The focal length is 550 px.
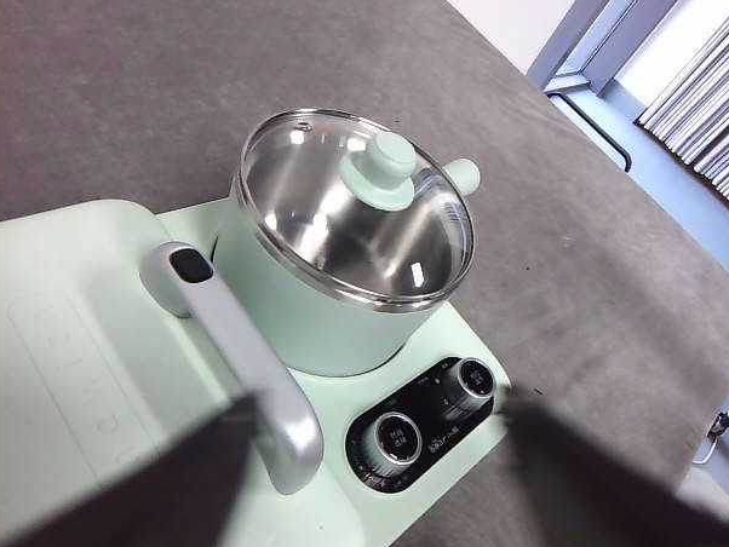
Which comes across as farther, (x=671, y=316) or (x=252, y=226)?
(x=671, y=316)

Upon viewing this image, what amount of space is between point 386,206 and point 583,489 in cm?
24.9

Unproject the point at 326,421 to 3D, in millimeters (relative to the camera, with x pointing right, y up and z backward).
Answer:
(-23, -91, -339)

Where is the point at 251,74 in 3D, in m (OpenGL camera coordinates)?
(-0.126, 0.223, -0.620)

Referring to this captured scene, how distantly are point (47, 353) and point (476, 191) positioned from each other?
1.658ft

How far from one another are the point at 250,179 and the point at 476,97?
591mm

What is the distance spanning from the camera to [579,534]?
0.261 ft

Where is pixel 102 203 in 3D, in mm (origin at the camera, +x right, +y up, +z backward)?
(-155, 41, -333)

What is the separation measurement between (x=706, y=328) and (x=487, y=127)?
1.272 feet

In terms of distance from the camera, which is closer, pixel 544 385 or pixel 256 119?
pixel 544 385

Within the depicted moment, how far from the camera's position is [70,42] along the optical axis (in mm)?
534

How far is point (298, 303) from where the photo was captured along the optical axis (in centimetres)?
30.8

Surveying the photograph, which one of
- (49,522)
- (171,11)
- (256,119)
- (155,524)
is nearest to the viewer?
(155,524)

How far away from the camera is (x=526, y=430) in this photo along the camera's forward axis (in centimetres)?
9.8

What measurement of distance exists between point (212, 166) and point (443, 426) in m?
0.311

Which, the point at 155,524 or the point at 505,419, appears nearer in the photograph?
the point at 155,524

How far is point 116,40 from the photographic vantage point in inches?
22.11

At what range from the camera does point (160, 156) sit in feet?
1.610

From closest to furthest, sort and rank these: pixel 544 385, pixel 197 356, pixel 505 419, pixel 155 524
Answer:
pixel 155 524 < pixel 505 419 < pixel 197 356 < pixel 544 385

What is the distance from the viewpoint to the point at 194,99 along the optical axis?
1.820ft

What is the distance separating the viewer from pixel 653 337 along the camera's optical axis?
626mm

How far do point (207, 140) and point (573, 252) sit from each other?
0.439 m

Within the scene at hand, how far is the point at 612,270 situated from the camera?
2.226 feet
